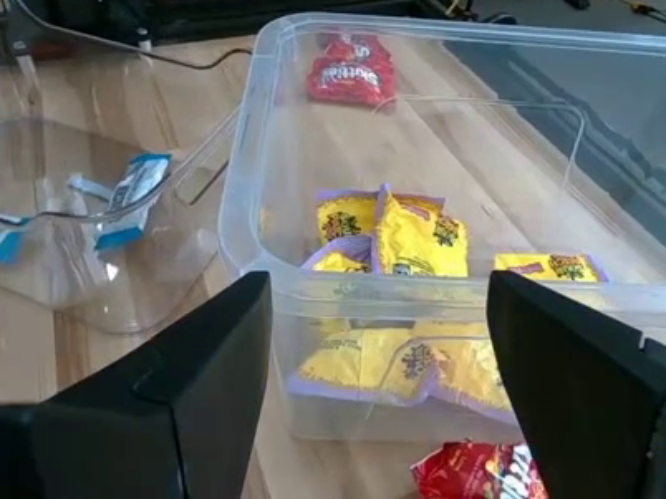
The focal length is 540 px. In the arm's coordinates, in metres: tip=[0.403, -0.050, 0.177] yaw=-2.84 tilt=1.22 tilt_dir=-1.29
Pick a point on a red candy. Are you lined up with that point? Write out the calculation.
Red candy: pixel (471, 471)
Going straight down, the gripper lands: below the picture
Error right in the picture: about 0.061 m
Error up in the picture: about 0.034 m
Picture right, in the arm's axes = (cos(yaw), sin(yaw)) = (cos(-2.84), sin(-2.84)) = (-0.955, -0.297)
Picture up, in the arm's axes = (-sin(yaw), cos(yaw)) = (0.297, -0.955)
Move = error right * picture right + error up * picture up = 0.061 * (-0.955, -0.297) + 0.034 * (0.297, -0.955) = (-0.048, -0.051) m
Target = tip + move = (0.403, -0.050) + (-0.048, -0.051) = (0.355, -0.101) m
Length of the move = sqrt((-0.048)^2 + (-0.051)^2) = 0.070 m
Lined up (within 0.02 m)? 0.070 >= 0.02, so no
